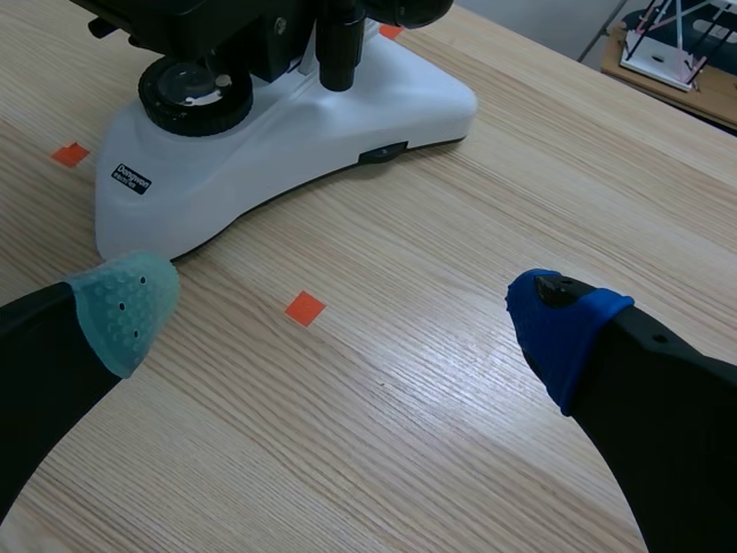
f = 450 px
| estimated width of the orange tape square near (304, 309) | 1.8 centimeters |
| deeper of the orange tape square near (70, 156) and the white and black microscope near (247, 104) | The orange tape square |
